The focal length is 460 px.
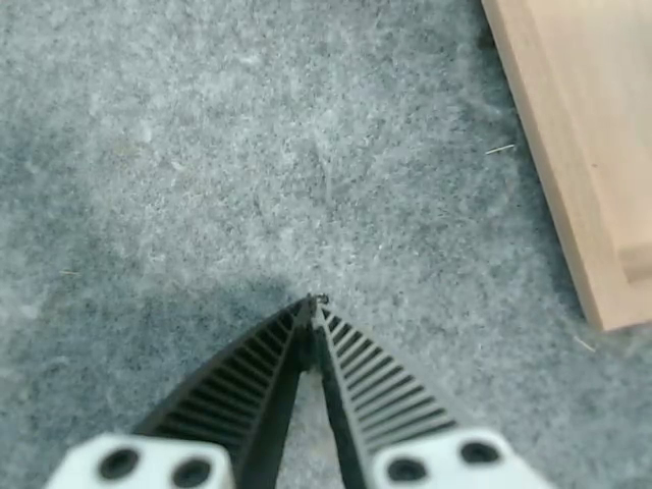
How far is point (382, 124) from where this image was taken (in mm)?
140

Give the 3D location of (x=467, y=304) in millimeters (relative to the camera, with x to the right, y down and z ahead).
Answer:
(40, 17, 132)

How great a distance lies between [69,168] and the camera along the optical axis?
14.8 centimetres

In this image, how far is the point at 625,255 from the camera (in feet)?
0.42

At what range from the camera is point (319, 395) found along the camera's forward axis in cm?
13.2

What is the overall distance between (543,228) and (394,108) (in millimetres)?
56

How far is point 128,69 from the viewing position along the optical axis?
0.15m

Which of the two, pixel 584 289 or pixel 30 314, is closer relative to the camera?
pixel 584 289

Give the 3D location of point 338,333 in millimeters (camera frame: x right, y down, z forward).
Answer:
(3, 21, 110)

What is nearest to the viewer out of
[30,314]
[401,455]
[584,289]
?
[401,455]

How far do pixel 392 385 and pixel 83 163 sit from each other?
0.393 ft

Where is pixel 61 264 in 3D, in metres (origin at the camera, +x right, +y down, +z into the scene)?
(-0.083, 0.006, 0.145)

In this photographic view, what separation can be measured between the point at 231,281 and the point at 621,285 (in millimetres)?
107

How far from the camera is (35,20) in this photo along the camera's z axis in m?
0.16

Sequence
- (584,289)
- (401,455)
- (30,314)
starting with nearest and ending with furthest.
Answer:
(401,455)
(584,289)
(30,314)

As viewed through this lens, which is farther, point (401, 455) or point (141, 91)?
point (141, 91)

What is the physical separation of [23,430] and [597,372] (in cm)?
16.8

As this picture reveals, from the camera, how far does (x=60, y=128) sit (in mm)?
150

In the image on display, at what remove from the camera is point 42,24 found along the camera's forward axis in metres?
0.15

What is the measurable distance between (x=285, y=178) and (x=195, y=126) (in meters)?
0.03

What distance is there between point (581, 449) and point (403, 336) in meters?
0.06

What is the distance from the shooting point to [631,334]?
12.6 cm

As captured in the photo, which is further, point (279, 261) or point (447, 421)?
point (279, 261)
